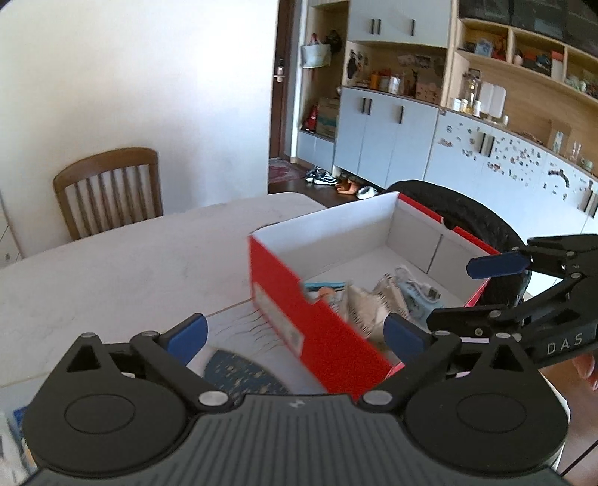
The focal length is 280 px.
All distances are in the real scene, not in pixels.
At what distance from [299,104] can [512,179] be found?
227.8 cm

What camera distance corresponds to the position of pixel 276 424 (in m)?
0.051

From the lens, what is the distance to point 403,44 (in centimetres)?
163.8

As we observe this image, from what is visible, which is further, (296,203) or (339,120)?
(339,120)

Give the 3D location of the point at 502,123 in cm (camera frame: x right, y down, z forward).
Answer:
(146.0, -88.9, 143.2)

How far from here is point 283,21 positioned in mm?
2274

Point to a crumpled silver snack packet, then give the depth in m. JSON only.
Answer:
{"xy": [368, 303], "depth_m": 0.260}

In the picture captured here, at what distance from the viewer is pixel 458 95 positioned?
1586 mm

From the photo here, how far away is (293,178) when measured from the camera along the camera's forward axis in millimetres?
2819

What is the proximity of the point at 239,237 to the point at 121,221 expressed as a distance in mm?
829

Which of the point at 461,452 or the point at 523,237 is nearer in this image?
the point at 461,452

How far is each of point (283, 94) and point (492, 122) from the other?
222.9 cm

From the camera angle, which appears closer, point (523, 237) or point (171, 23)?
point (171, 23)

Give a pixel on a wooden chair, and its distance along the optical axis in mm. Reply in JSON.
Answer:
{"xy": [108, 187], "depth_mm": 932}

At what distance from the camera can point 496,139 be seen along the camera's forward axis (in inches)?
52.42

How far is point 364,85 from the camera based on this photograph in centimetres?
220.8

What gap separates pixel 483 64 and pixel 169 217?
87.33 inches

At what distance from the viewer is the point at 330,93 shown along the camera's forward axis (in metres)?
2.534

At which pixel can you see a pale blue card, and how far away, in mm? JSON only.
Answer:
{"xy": [415, 291], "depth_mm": 354}

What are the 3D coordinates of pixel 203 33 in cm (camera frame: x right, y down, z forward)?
(-37.2, -86.6, 82.8)
